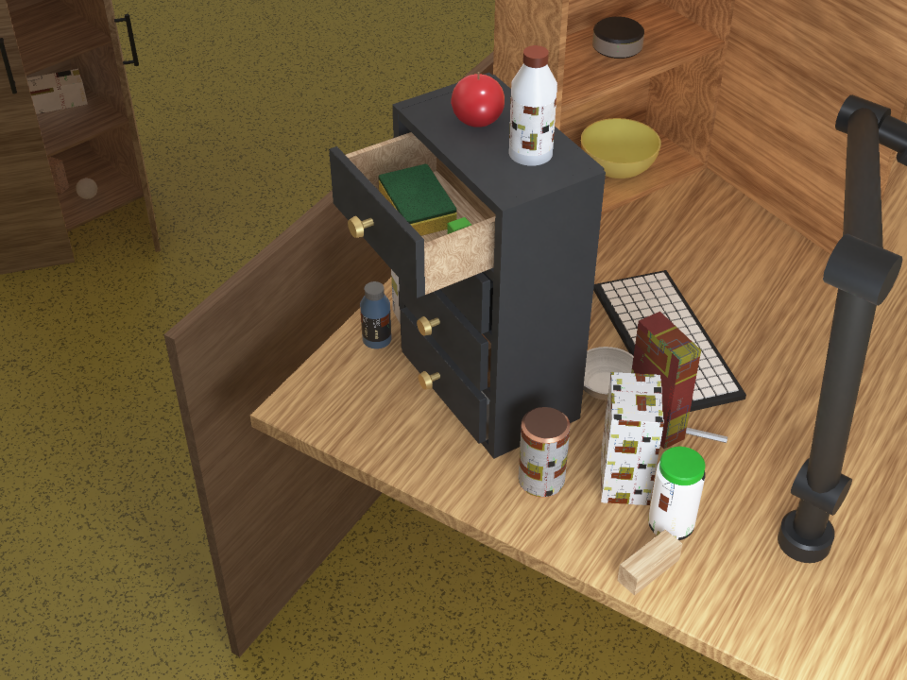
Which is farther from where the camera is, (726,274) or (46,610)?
(46,610)

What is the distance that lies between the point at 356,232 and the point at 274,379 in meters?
0.636

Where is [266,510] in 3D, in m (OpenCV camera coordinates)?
(-0.340, 0.311, 2.327)

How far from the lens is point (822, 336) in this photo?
202.8cm

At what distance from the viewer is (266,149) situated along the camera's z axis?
12.060 ft

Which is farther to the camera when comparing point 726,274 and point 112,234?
point 112,234

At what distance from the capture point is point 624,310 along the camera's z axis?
2.047 metres

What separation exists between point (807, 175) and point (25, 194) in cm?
192.2

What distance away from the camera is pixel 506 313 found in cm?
165.3

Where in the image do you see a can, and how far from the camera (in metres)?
(543, 451), 1.718 metres

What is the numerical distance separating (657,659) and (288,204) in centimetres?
165.8

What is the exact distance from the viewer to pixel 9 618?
2.523m

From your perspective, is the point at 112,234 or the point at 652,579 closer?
the point at 652,579

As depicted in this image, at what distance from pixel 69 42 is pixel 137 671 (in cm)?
159.1

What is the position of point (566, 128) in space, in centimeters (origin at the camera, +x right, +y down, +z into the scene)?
(20.6, -38.4, 232.3)

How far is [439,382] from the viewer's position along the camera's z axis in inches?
74.15

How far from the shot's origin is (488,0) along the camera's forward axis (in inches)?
169.45

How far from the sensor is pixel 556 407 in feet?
6.057
